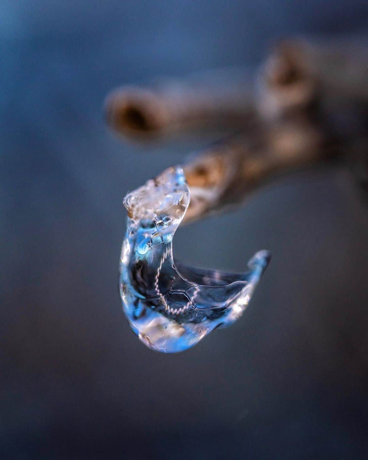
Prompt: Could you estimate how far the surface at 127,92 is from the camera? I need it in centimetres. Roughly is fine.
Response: 7cm

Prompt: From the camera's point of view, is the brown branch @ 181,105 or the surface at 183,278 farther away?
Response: The brown branch @ 181,105

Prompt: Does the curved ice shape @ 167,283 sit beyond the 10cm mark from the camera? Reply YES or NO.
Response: NO

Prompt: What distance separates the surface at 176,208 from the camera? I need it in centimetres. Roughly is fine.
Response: 5cm

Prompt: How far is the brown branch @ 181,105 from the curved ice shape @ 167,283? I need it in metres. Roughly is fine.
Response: 0.03m

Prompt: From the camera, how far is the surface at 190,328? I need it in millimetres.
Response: 52mm

